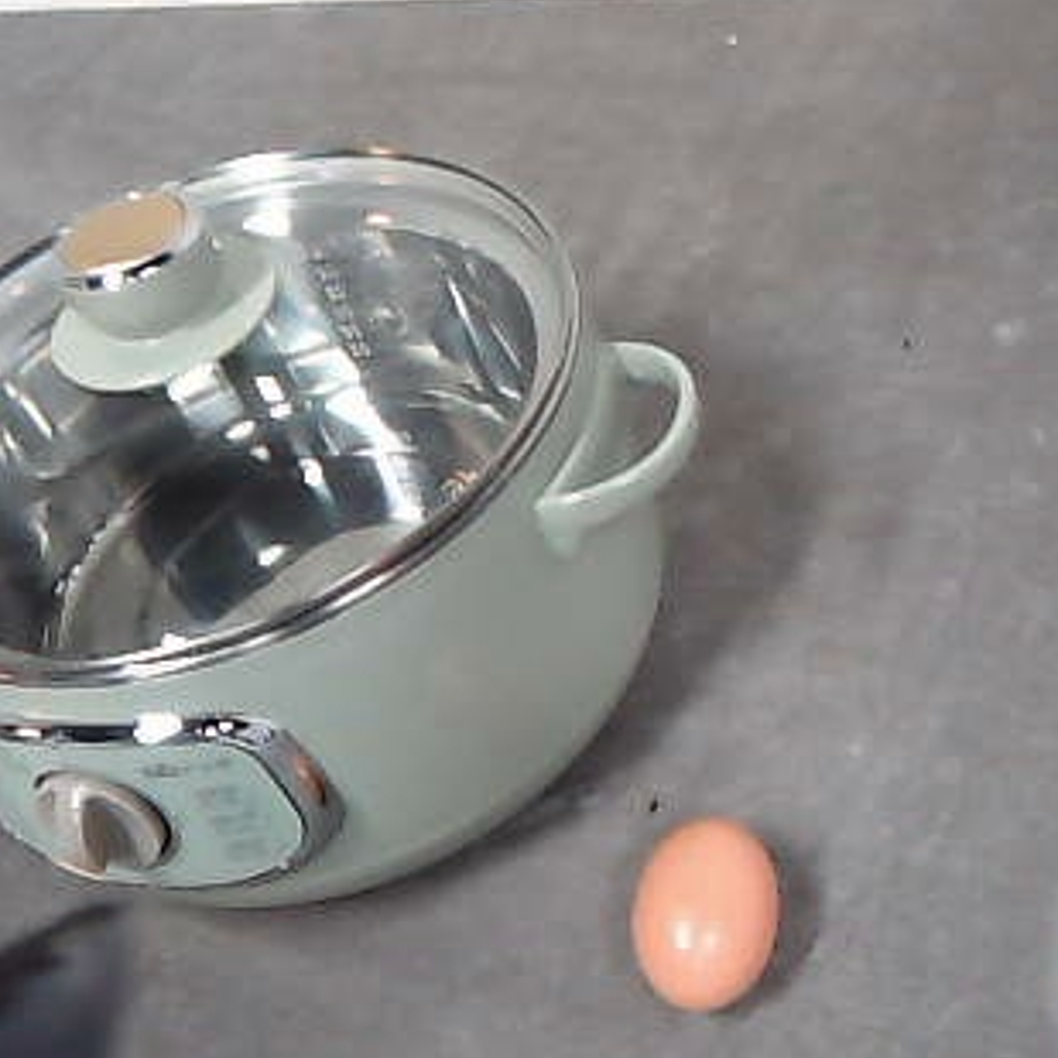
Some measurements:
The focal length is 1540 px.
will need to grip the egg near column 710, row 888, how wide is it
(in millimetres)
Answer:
41 mm
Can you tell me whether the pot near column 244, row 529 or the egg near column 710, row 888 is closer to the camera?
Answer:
the egg
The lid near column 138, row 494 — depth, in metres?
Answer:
0.558 m
